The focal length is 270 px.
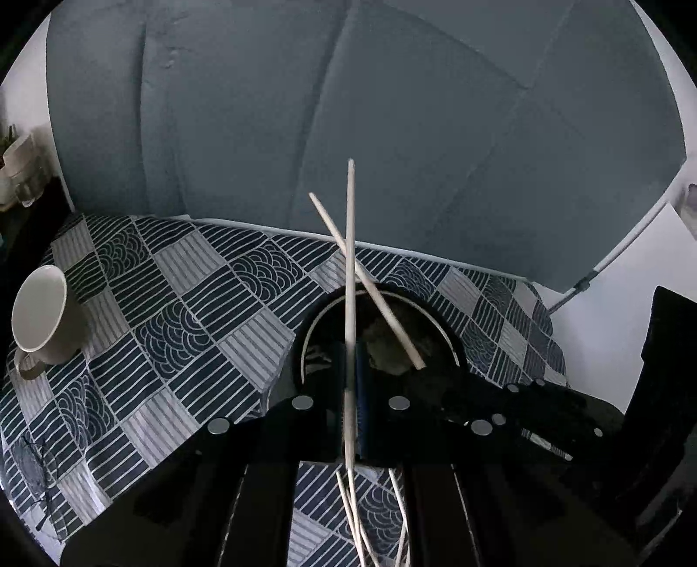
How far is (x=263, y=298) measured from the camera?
308 millimetres

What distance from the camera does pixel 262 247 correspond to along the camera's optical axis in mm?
348

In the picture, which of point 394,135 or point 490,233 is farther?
point 490,233

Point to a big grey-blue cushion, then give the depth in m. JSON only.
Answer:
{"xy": [305, 109], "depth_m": 0.223}

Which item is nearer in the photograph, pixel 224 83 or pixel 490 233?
pixel 224 83

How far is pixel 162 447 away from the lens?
17.6cm

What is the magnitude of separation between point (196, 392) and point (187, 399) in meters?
0.012

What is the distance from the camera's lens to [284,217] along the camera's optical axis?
1.151 ft

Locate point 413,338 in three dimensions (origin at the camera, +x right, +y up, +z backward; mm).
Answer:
(44, -36, -172)

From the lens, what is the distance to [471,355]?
14.47 inches

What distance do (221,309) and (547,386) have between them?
1.016 ft

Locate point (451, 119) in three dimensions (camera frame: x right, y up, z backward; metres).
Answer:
(0.114, 0.178, -0.234)

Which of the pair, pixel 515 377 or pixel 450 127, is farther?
pixel 515 377

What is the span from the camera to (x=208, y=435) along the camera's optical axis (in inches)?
2.39

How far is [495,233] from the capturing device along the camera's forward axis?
39.6cm

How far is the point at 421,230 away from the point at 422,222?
1.7cm

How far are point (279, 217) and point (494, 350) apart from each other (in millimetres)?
397

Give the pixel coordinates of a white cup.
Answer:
(42, 314)

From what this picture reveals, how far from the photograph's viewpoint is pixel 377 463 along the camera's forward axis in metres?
0.065
